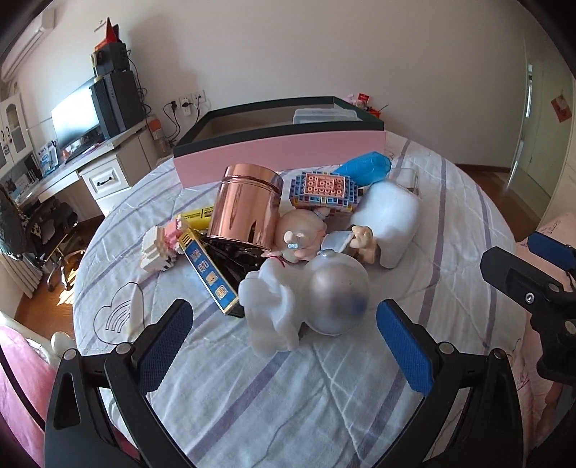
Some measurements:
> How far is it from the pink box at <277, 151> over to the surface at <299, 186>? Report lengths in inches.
5.1 inches
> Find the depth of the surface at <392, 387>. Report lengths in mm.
89 millimeters
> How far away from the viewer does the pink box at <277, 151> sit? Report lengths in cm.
26.1 centimeters
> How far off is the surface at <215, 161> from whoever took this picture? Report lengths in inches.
10.3 inches
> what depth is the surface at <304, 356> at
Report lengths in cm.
11.2 centimeters
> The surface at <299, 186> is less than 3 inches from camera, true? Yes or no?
No
